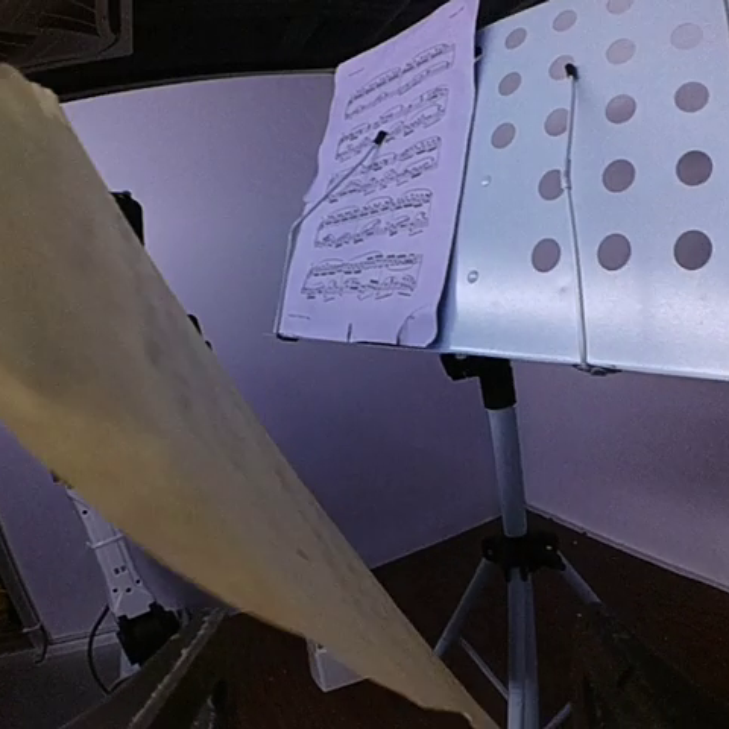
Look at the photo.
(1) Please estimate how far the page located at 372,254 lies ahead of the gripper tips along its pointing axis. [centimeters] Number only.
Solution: 32.5
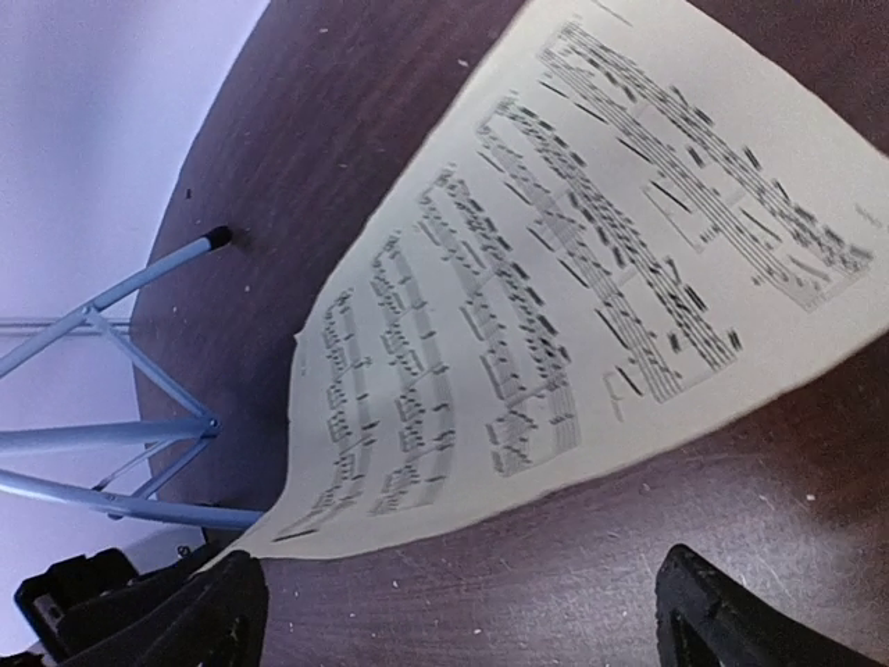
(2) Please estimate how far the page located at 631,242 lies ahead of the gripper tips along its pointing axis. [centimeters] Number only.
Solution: 10.2
